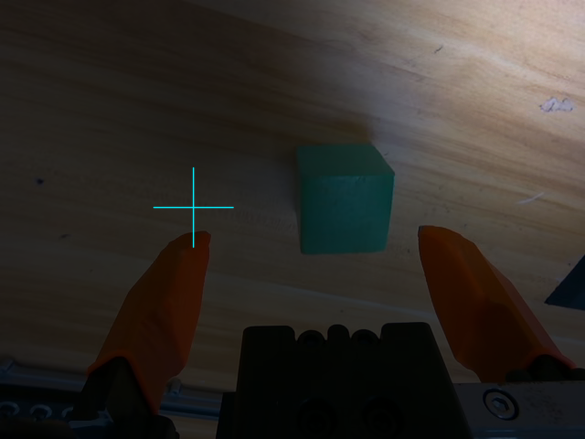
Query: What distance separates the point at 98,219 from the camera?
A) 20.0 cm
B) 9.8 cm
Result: A
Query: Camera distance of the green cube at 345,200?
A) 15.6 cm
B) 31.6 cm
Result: A
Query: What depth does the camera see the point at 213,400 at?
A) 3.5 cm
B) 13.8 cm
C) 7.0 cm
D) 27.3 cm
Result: D
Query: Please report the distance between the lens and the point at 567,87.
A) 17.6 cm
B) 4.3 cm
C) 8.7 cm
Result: A
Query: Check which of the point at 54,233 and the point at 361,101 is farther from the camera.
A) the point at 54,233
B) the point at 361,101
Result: A
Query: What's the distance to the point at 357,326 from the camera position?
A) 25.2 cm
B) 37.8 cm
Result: A
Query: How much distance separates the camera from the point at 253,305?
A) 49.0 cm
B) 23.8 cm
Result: B
